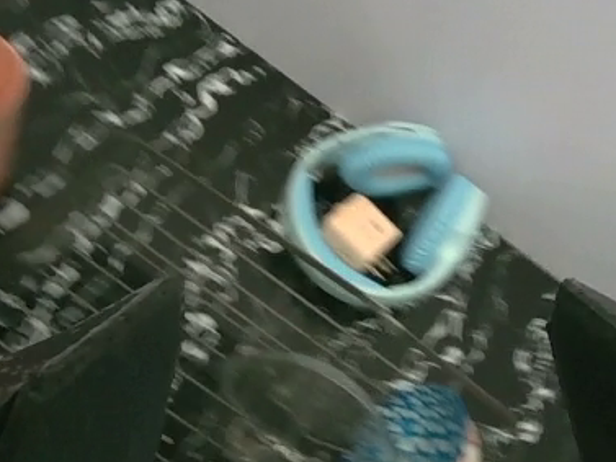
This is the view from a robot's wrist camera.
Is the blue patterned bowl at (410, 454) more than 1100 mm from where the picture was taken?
no
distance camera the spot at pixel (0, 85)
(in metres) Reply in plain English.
The distance from the camera to the spot at pixel (0, 85) is 0.514 m.
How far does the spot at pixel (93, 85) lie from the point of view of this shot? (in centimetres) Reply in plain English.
From the lens, the spot at pixel (93, 85) is about 65.4 cm away.
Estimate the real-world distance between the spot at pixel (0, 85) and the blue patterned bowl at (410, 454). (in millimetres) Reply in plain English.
The blue patterned bowl at (410, 454) lies at a distance from the spot at pixel (0, 85) of about 421 mm.
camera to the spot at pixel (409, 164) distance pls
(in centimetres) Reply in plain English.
The distance between the lens and the spot at pixel (409, 164) is 65.7 cm.
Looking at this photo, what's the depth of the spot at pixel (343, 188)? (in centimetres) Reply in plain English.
Measured from the camera, the spot at pixel (343, 188) is 69.1 cm away.
